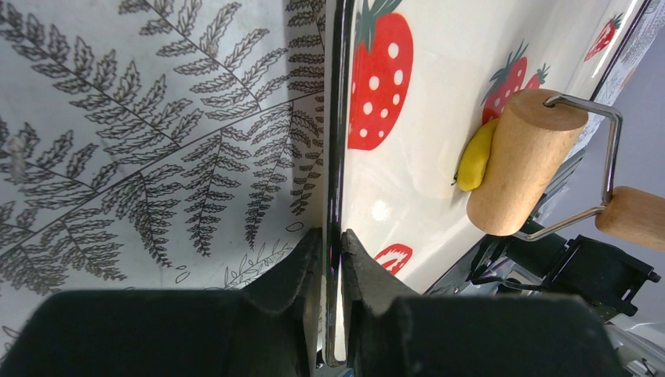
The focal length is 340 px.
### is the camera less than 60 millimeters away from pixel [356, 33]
no

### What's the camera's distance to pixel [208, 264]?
116 millimeters

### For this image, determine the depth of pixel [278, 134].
107 millimeters

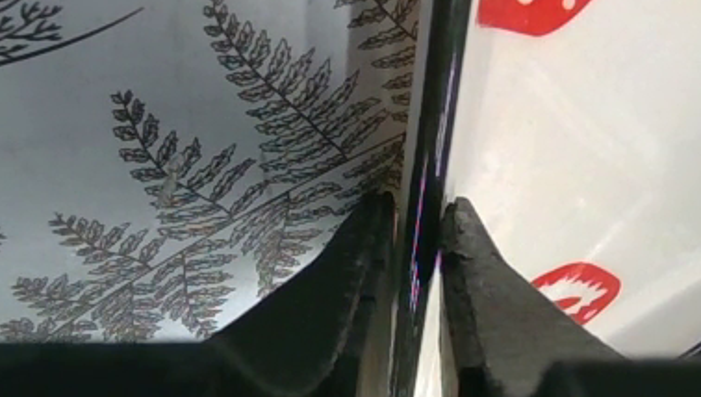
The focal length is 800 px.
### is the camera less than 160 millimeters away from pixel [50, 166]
yes

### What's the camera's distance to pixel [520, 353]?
76 millimeters

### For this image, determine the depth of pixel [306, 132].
128 millimeters

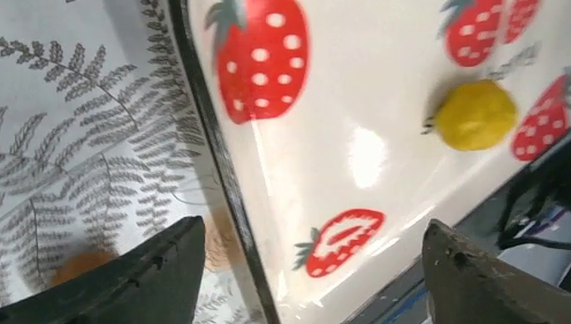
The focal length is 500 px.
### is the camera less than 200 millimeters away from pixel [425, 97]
no

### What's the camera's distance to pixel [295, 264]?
261 millimeters

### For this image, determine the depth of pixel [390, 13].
204 millimeters

